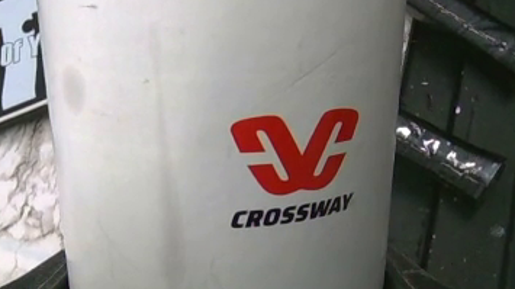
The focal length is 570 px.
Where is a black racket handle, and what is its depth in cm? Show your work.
Position in the image: (462, 166)
Opposite edges: (434, 174), (451, 140)
Span in the image = √((451 − 434)² + (174 − 140)²) = 38 px
Physical span ≈ 2.1 cm
Distance = focal length × physical span ÷ span in the image = 570 × 2.1 ÷ 38 = 31.5 cm
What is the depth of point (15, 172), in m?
0.408
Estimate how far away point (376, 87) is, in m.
0.088
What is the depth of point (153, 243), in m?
0.084
